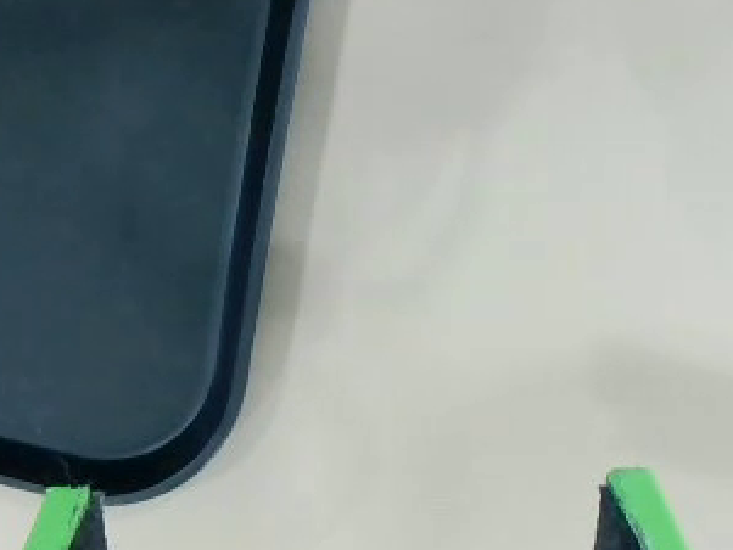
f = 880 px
As the crow flies, the surface at x=122, y=6 to the surface at x=186, y=368 is 13 centimetres.
The surface at x=174, y=480 appears at a camera distance of 31 centimetres.
A straight line from the surface at x=174, y=480 to the surface at x=220, y=205 would be 10 centimetres long.
The Euclidean distance from the surface at x=529, y=15 to the surface at x=510, y=88 measures 3 centimetres.
The surface at x=122, y=6 has a depth from the camera of 29 centimetres.
The camera is separated from the surface at x=510, y=88 by 30 centimetres.
Looking through the camera, the surface at x=220, y=205 is about 30 centimetres away.
